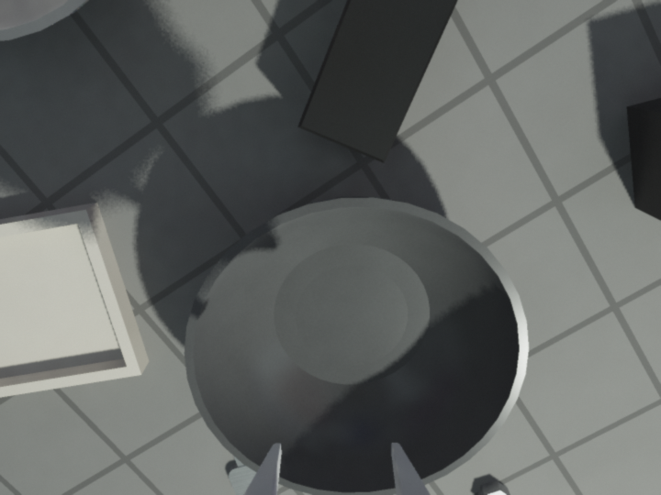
Q: how much to nudge the hand left or right for the bowl at (356, 345)
Give it in centimeters. Number only. Positive means left.
A: -0.9
Q: how far ahead along the gripper direction is pixel (239, 187)
Give it in centimeters. Number only.
A: 7.7
Q: Move the jaws to point at the block at (374, 71): how far each way? Give it in centimeters. Number only. Use signs: + is left and up.
A: -1.2, 9.9
Q: Is the tray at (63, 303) to the gripper's left or to its right?
A: left
Q: Need the left-right offset of pixel (239, 187) wrt the fingertips. Give it in centimeters. Number only. Count left as positive.
A: 3.7
Q: What is the projected distance from the fingertips to the bowl at (356, 345) along the approach direction? Give it in centimeters. Number only.
A: 7.1
Q: Pixel (161, 234) closer than 30 centimeters to the fingertips? Return a boolean.
A: true
Q: Looking at this frame, should the TCP go left to align with pixel (141, 225)? Return a boolean.
A: true
